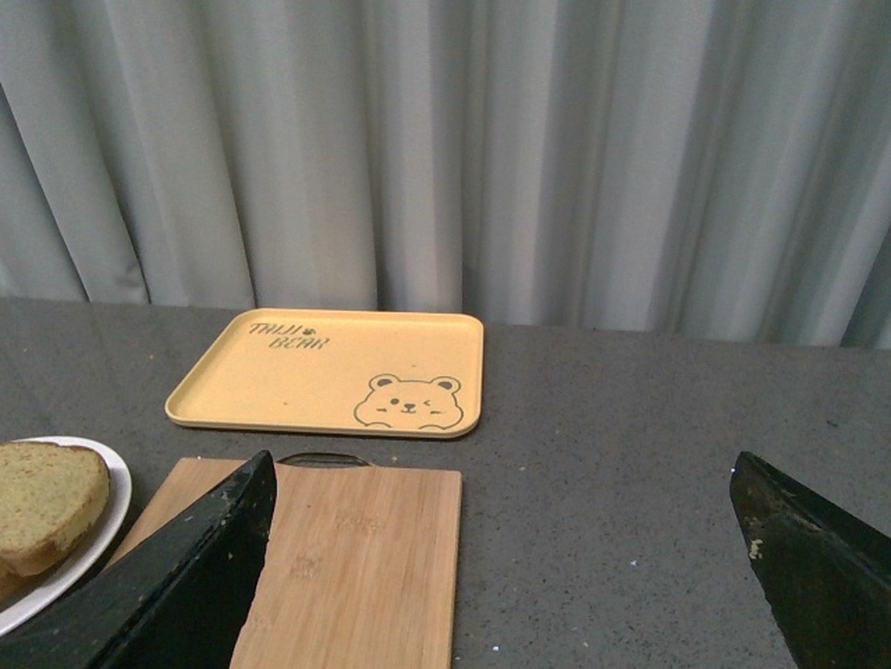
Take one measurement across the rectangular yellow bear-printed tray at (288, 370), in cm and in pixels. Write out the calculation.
True size ≈ 31.4 cm
Opposite edges: (195, 365), (480, 377)
Apparent size = √((480 - 195)² + (377 - 365)²) = 285 px
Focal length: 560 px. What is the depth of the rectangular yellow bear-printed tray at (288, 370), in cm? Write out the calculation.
Distance from the camera = focal length · true size / apparent size = 560 · 31.4 / 285 = 61.7 cm
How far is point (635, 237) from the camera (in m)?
0.654
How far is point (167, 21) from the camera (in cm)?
54.8
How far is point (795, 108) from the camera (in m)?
0.558
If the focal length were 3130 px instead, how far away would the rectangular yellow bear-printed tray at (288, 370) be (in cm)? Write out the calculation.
Distance from the camera = focal length · true size / apparent size = 3130 · 31.4 / 285 = 344.8 cm
